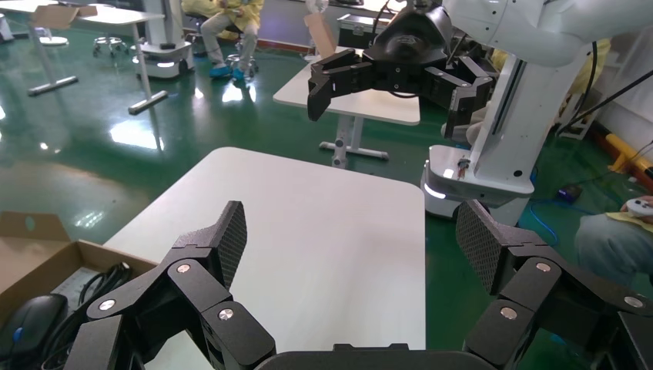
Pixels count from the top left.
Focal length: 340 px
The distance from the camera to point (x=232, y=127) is 269.1 centimetres.
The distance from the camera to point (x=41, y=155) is 213.4 centimetres.
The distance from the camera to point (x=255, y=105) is 310.7 centimetres.
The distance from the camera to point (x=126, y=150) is 225.3 centimetres.
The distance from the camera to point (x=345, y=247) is 67.6 centimetres.
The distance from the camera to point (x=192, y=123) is 266.6 centimetres.
